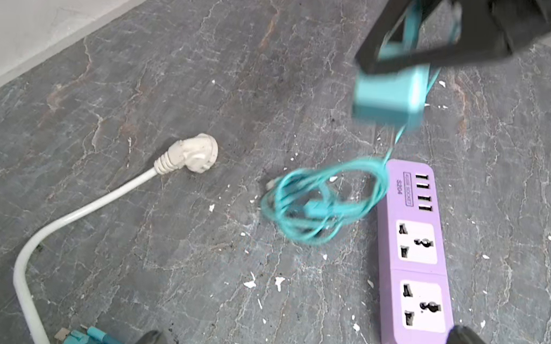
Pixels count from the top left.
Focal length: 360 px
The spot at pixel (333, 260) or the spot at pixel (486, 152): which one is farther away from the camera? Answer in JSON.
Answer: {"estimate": "spot at pixel (486, 152)"}
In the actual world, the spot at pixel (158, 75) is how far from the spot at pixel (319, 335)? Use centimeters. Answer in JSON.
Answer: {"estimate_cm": 31.2}
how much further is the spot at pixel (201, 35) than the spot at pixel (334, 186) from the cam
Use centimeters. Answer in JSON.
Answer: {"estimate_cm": 9.9}
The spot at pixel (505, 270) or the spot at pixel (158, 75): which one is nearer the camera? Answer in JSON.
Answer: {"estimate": "spot at pixel (505, 270)"}
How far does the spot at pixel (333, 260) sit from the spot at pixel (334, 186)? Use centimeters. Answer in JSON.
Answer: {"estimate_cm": 7.2}
